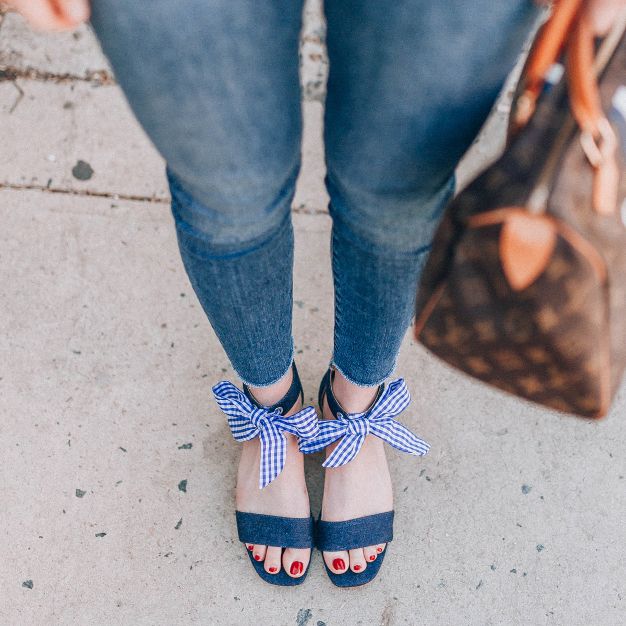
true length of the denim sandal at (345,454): 0.23 m
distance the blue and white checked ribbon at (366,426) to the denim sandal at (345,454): 0.04 m
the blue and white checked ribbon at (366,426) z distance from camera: 0.78 m
